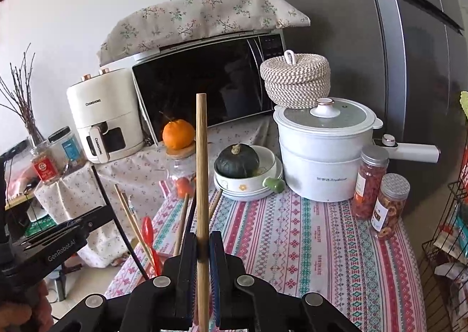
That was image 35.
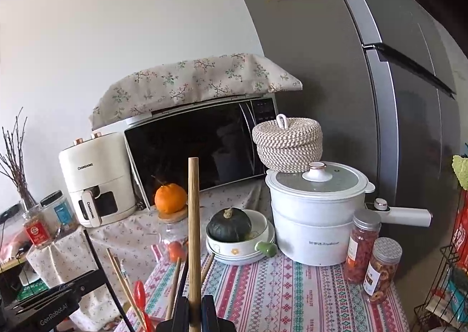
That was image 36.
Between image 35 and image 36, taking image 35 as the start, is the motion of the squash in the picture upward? No
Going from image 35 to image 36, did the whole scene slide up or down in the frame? Down
